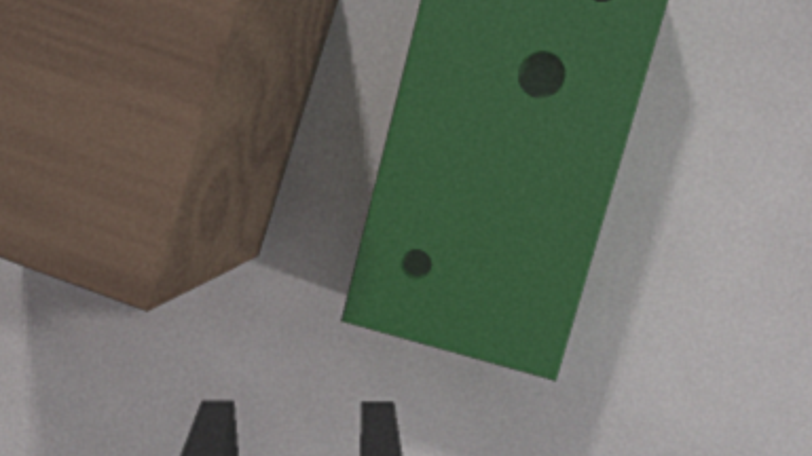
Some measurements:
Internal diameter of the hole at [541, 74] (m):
0.008 meters
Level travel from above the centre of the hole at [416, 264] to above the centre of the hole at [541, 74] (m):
0.040 meters
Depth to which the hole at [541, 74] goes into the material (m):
0.006 meters
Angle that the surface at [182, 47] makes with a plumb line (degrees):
90 degrees
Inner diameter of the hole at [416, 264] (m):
0.006 meters
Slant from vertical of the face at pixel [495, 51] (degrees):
90 degrees
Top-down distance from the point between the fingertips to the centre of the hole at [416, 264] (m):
0.029 meters
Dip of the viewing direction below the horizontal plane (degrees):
82 degrees
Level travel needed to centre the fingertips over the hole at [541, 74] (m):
0.069 meters
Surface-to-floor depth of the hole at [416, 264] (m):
0.004 meters
